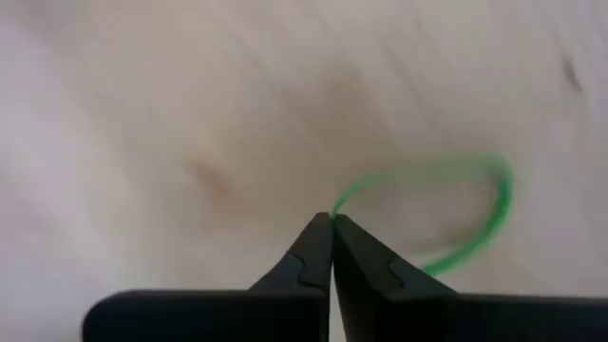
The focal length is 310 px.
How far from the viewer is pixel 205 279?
127 mm

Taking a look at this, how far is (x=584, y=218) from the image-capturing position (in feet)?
0.346

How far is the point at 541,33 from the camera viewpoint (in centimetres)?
9.4

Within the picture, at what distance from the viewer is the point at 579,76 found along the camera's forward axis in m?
0.095

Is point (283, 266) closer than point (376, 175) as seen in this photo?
Yes

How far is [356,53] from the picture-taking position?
0.330 ft

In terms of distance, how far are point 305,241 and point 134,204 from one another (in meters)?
0.080

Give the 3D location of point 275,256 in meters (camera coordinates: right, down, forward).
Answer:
(-0.012, 0.033, 0.121)

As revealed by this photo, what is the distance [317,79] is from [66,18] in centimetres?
9.1

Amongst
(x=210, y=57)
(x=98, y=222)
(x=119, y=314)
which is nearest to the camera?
(x=119, y=314)

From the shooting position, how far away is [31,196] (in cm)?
12.6

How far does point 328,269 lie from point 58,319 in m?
0.146

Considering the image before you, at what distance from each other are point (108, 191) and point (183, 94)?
0.051 metres

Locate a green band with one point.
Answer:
(475, 214)

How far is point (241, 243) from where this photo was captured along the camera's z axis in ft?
0.397

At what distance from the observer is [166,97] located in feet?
0.362

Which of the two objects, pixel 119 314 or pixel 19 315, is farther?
pixel 19 315

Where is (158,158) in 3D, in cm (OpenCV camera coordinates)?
(-5.6, -0.5, 11.6)
